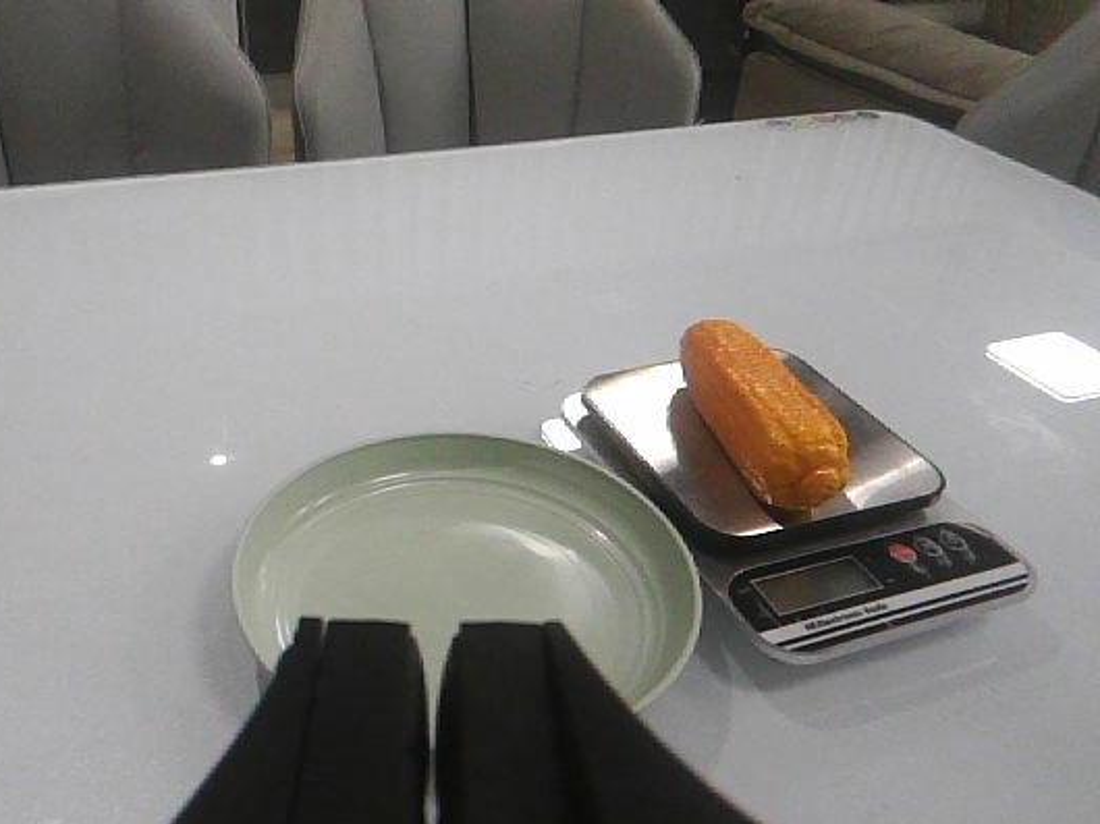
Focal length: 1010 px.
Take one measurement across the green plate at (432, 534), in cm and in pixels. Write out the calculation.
Physical size ≈ 19.6 cm
Opposite edges: (239, 545), (696, 582)
Size in pixels = √((696 - 239)² + (582 - 545)²) = 458 px
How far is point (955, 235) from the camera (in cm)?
82.8
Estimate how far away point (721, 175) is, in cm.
92.1
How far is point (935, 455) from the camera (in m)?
0.571
